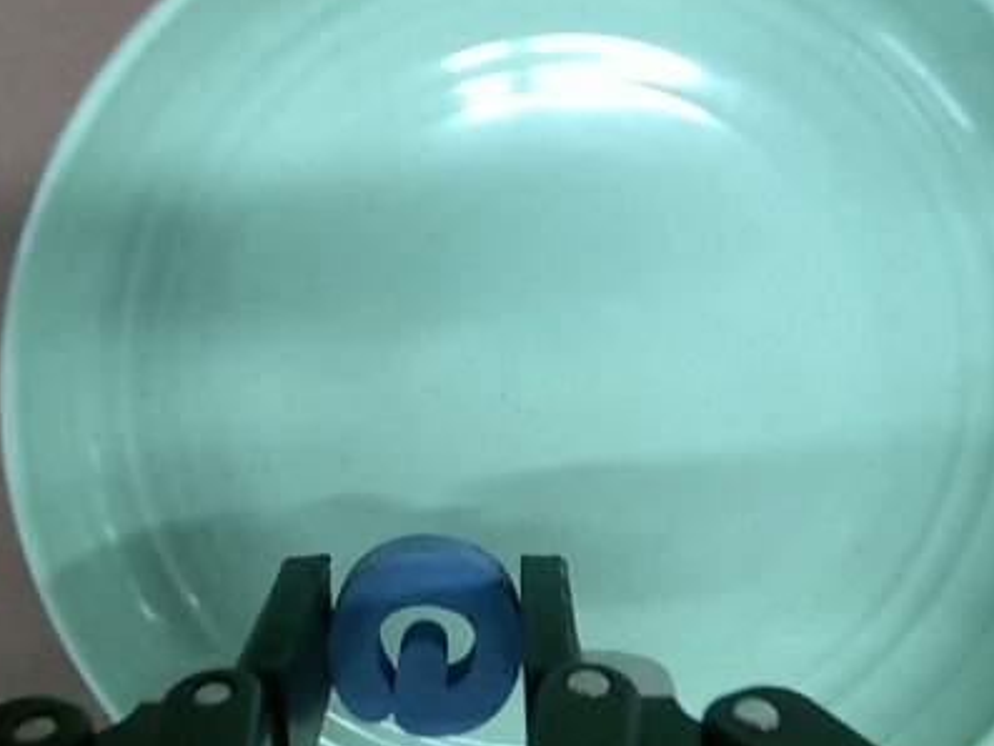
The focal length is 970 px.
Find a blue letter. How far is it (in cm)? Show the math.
Location: (424, 637)
Endpoints: (428, 536), (428, 737)
Apparent span = 737 − 536 = 201 px
Real span ≈ 3.0 cm
Depth = focal length × real span ÷ apparent span = 970 × 3.0 ÷ 201 = 14.5 cm
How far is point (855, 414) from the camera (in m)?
0.187
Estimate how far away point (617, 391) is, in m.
0.187
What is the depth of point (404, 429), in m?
0.187
